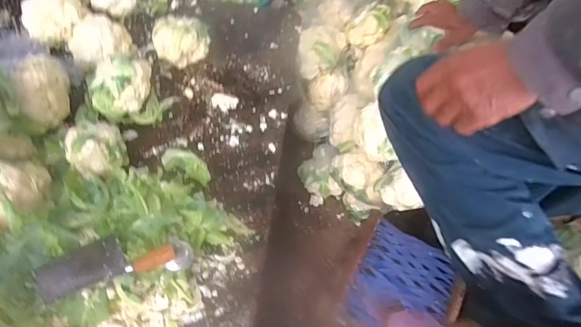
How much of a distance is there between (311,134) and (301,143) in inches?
1.98

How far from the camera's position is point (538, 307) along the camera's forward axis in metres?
0.609

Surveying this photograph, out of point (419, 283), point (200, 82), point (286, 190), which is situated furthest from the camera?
point (286, 190)

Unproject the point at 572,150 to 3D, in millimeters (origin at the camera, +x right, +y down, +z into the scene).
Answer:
(346, -15, 553)

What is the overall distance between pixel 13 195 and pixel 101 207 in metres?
0.175

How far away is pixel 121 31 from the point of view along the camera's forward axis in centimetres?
113.6

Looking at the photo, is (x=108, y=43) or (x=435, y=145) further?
(x=108, y=43)

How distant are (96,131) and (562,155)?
2.762 feet

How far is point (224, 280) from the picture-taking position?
0.854 meters

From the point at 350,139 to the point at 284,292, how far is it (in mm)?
492

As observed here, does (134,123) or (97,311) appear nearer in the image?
(97,311)

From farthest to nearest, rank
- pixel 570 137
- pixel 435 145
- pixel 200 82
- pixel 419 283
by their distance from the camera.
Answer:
pixel 200 82 → pixel 419 283 → pixel 435 145 → pixel 570 137

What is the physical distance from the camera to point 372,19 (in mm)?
1268

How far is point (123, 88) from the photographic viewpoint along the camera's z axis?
37.83 inches

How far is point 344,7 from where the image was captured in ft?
4.800

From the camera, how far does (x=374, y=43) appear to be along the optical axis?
4.289ft

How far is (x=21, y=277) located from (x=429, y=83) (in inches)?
31.02

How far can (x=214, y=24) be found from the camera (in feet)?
4.350

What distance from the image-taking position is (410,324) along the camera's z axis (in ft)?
1.873

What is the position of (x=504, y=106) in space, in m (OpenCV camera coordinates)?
(0.238, -0.064, 0.495)

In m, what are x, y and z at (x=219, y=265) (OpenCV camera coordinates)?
(-0.159, 0.225, 0.870)

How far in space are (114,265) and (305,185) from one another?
73.9 centimetres
